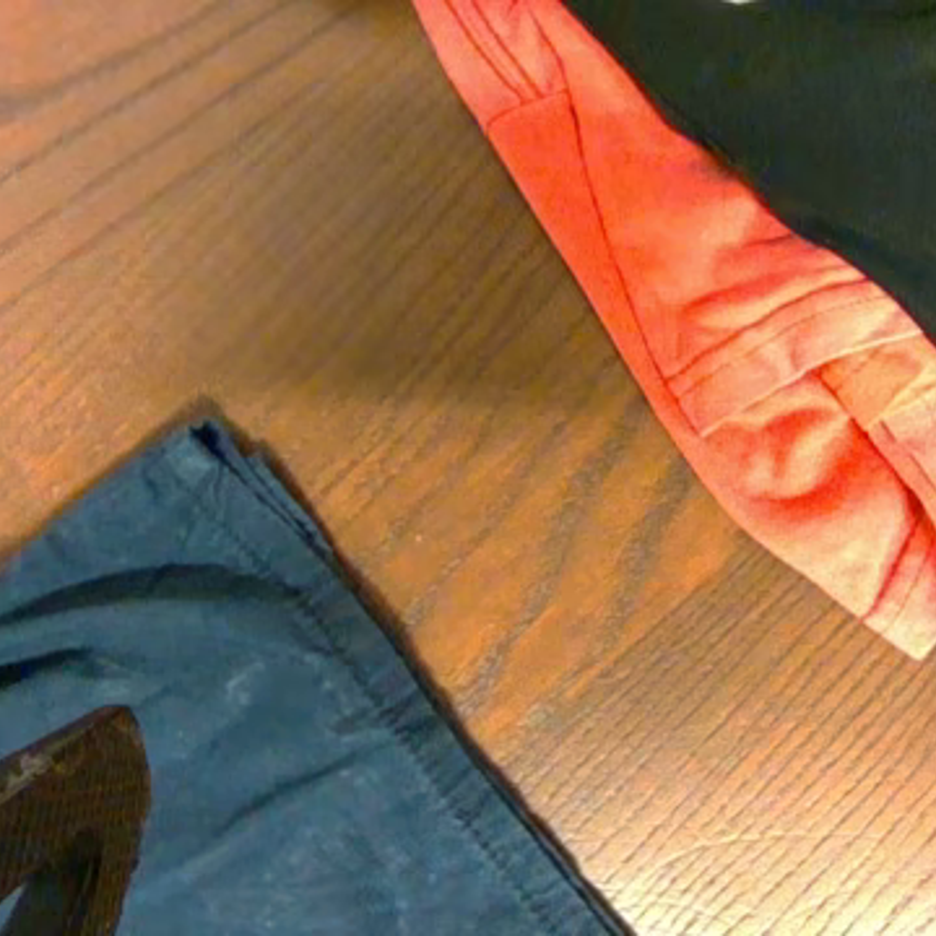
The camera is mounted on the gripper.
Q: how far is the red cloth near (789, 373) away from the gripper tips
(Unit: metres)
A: My estimate: 0.145 m.
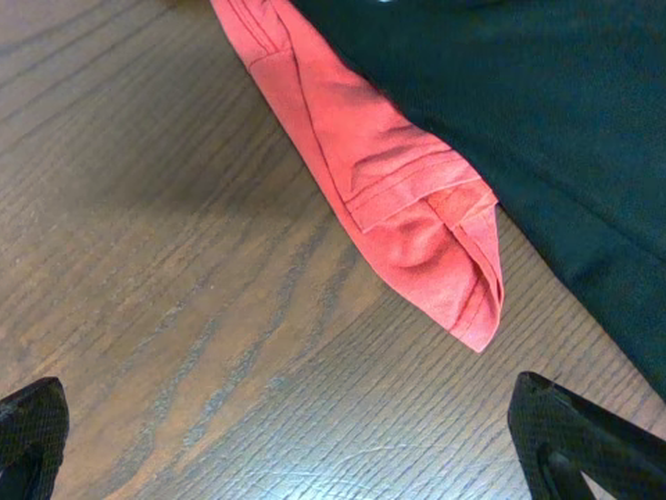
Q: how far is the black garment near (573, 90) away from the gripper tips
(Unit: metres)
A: My estimate: 0.228 m.
